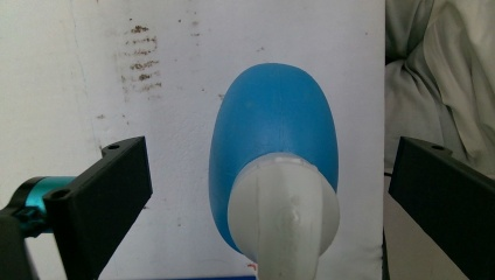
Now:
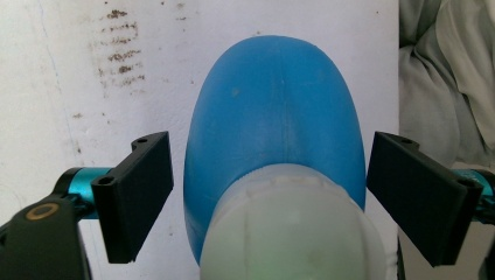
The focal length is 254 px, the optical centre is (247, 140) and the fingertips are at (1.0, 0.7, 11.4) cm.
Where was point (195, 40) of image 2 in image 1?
[207, 53]
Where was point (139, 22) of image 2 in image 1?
[158, 37]
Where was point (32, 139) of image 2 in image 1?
[59, 136]
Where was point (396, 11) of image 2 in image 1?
[382, 32]
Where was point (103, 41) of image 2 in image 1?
[126, 52]
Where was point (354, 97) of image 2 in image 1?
[336, 108]
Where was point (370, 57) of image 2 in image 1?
[359, 72]
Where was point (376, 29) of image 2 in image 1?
[365, 48]
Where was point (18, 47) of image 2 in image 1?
[52, 56]
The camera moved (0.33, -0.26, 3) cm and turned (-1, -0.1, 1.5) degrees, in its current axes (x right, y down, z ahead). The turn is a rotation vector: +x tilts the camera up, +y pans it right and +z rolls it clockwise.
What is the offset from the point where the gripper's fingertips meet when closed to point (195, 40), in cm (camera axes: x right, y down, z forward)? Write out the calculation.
In image 1: (207, 53)
Lens distortion: small
With the camera's turn undone = (207, 53) rotated by (1, 0.1, -1.5) degrees = (205, 49)
Parallax in x = 205 - 195 = 10 px
Pixels from centre = 205 - 247 = -42 px
Depth = (focal length * move right - pixels from centre * move ahead) / parallax = (254 * 0.33 - (-42) * 3) / 10 = (83.82 - (-126)) / 10 = 209.82 / 10 = 21.0 cm
Right of the camera = (x - centre x) * depth / focal length = (195 - 247) * 21.0 / 254 = -4.3 cm
Down from the camera = (y - centre y) * depth / focal length = (40 - 140) * 21.0 / 254 = -8.3 cm
From the fingertips = (right, down, depth) - fingertips = (-4.3, -8.3, 21.0) - (1.0, 0.7, 11.4) = (-5.3, -9.0, 9.6) cm
Between the fingers? no
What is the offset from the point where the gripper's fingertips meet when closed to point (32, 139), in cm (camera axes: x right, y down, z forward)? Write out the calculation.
In image 1: (59, 136)
Lens distortion: small
With the camera's turn undone = (59, 136) rotated by (1, 0.1, -1.5) degrees = (60, 136)
Parallax in x = 60 - 32 = 28 px
Pixels from centre = 60 - 247 = -187 px
Depth = (focal length * move right - pixels from centre * move ahead) / parallax = (254 * 0.33 - (-187) * 3) / 28 = (83.82 - (-561)) / 28 = 644.82 / 28 = 23.0 cm
Right of the camera ~ -19.7 cm
Down from the camera ~ -0.1 cm
From the fingertips = (right, down, depth) - fingertips = (-19.7, -0.1, 23.0) - (1.0, 0.7, 11.4) = (-20.7, -0.8, 11.6) cm
Between the fingers? no
